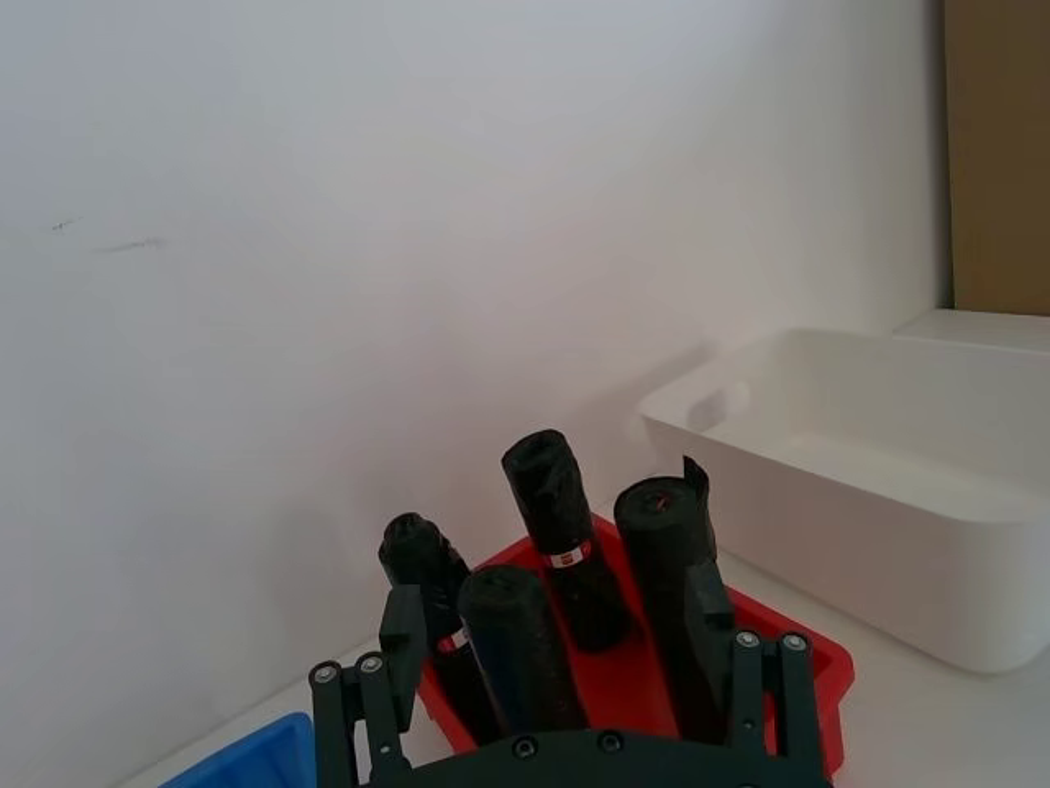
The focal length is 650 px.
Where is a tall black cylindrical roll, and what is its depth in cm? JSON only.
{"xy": [542, 468], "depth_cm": 38.9}
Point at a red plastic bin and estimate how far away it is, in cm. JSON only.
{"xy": [620, 705], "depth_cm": 40.6}
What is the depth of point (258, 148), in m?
0.433
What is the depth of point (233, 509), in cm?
46.6
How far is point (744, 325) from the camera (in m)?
0.681
